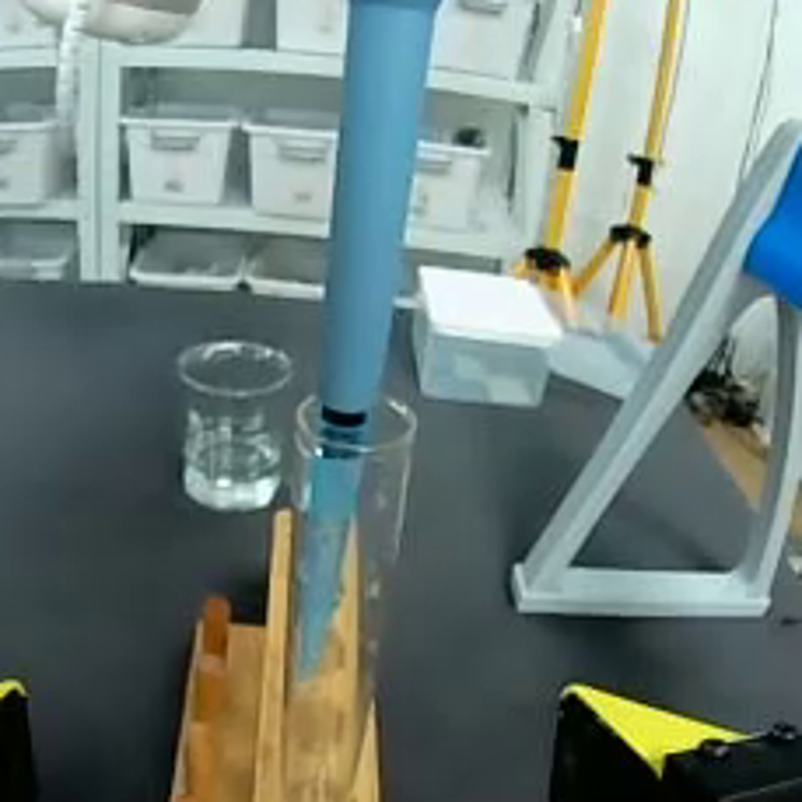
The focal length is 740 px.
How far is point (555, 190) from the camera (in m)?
1.66
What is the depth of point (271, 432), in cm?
41.9
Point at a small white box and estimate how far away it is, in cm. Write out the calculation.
Location: (488, 334)
Edges: (415, 331), (555, 346)
Apparent span = sqrt((555 - 415)^2 + (346 - 331)^2) = 141 px
Physical span: about 11.0 cm
Depth = focal length * physical span / apparent span = 740 * 11.0 / 141 = 57.7 cm
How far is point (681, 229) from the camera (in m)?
2.21
